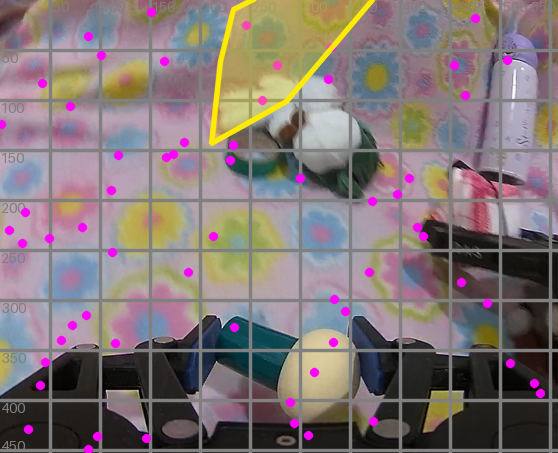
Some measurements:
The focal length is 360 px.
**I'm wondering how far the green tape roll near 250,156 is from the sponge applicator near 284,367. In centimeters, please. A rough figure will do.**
The distance of the sponge applicator near 284,367 from the green tape roll near 250,156 is about 22 centimetres.

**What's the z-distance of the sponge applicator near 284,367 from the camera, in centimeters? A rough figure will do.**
The sponge applicator near 284,367 is at a depth of 12 centimetres.

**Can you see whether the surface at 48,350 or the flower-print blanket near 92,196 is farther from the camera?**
Of the two, the surface at 48,350 and the flower-print blanket near 92,196, the farther is the flower-print blanket near 92,196.

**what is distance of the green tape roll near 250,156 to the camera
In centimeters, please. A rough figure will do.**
From the lens, the green tape roll near 250,156 is about 30 centimetres away.

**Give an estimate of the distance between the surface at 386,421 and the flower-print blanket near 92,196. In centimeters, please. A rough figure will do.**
The real-world distance between the surface at 386,421 and the flower-print blanket near 92,196 is approximately 26 centimetres.

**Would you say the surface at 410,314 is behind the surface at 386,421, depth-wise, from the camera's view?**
Yes.

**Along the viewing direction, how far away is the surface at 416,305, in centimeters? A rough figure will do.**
From where the picture was taken, the surface at 416,305 is about 23 centimetres away.

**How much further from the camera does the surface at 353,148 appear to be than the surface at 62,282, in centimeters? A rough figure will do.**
Taking the surface at 62,282 as the reference, the surface at 353,148 is farther away by 8 centimetres.

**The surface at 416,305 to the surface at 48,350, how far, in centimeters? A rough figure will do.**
A string stretched from the surface at 416,305 to the surface at 48,350 would measure 24 centimetres.

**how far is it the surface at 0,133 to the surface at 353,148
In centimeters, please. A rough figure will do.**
The real-world distance between the surface at 0,133 and the surface at 353,148 is approximately 32 centimetres.

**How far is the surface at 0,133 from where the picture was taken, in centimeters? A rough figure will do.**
The surface at 0,133 lies at roughly 25 centimetres from the camera.

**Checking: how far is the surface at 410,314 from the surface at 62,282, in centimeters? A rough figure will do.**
A straight line from the surface at 410,314 to the surface at 62,282 would be 23 centimetres long.

